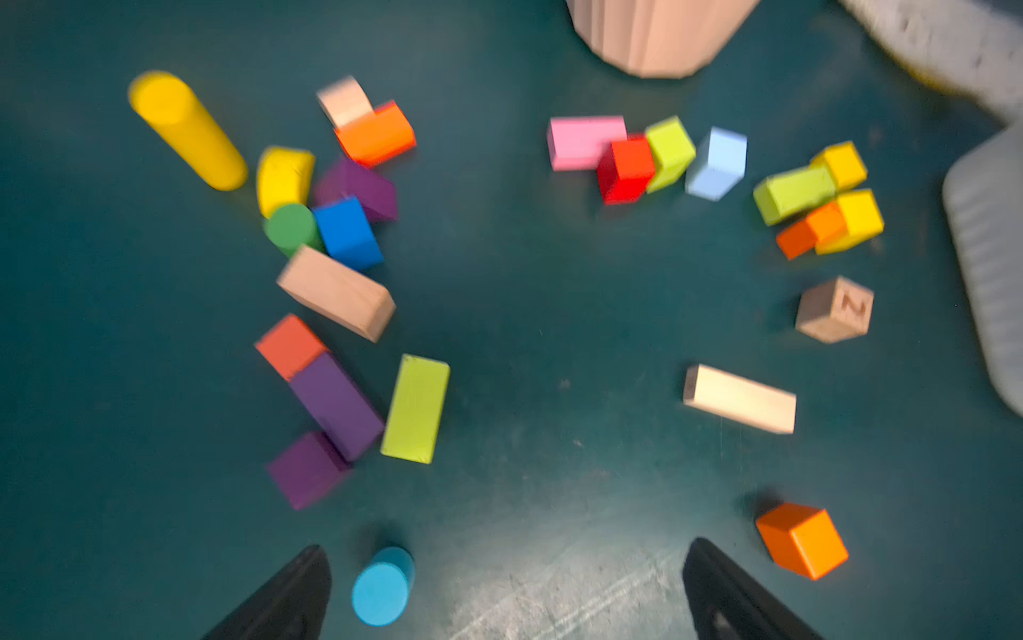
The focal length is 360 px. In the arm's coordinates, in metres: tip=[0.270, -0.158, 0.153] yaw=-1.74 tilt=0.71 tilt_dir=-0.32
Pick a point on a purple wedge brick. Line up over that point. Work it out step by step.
Purple wedge brick: pixel (335, 403)
Spot straight below the gripper: (476, 484)
Offset right in the image ≈ -0.088 m
Offset up in the image ≈ 0.048 m
Image right, in the arm's axes = (cos(yaw), sin(yaw)) = (cos(-1.74), sin(-1.74)) = (-0.168, -0.986)
Image up, in the arm's axes = (-sin(yaw), cos(yaw)) = (0.986, -0.168)
Move = offset right × image right + offset up × image up = -0.088 × (-0.168, -0.986) + 0.048 × (0.986, -0.168) = (0.062, 0.079) m
Target = tip + move = (0.270, -0.158) + (0.062, 0.079) = (0.332, -0.079) m
Length of the move = √(0.062² + 0.079²) = 0.100 m
Lined up to begin with (within 0.02 m)? 0.100 ≥ 0.02, so no
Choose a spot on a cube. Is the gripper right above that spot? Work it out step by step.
Cube: pixel (715, 174)
Spot straight below the gripper: (476, 484)
Offset right in the image ≈ 0.177 m
Offset up in the image ≈ 0.209 m
Image right, in the arm's axes = (cos(yaw), sin(yaw)) = (cos(-1.74), sin(-1.74)) = (-0.168, -0.986)
Image up, in the arm's axes = (-sin(yaw), cos(yaw)) = (0.986, -0.168)
Move = offset right × image right + offset up × image up = 0.177 × (-0.168, -0.986) + 0.209 × (0.986, -0.168) = (0.176, -0.210) m
Target = tip + move = (0.270, -0.158) + (0.176, -0.210) = (0.446, -0.368) m
Length of the move = √(0.176² + (-0.210)²) = 0.274 m
Lined up (within 0.02 m)? 0.274 ≥ 0.02, so no
